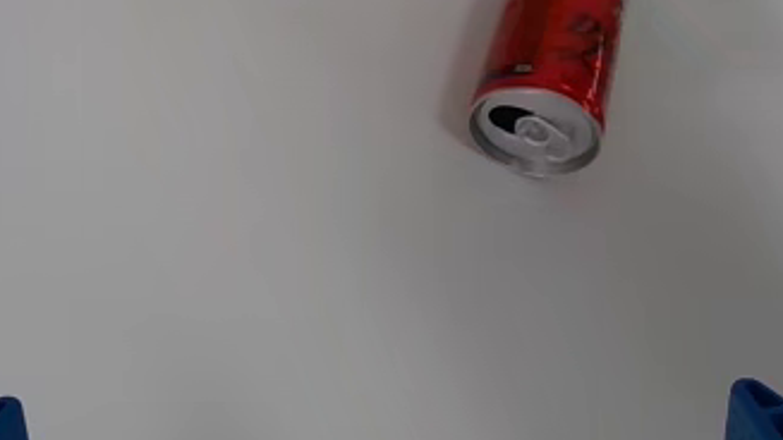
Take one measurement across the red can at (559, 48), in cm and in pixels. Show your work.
Physical size ~ 4.5 cm
Endpoints: (497, 33), (613, 62)
Size in the image = sqrt((613 - 497)**2 + (62 - 33)**2) = 120 px
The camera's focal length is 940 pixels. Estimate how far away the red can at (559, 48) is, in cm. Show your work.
Distance = focal length * physical size / size in the image = 940 * 4.5 / 120 = 35.2 cm
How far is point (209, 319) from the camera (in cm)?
28.3
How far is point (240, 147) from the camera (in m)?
0.319
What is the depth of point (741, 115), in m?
0.450
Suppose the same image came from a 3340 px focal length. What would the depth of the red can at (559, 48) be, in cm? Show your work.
Distance = focal length * physical size / size in the image = 3340 * 4.5 / 120 = 125.2 cm
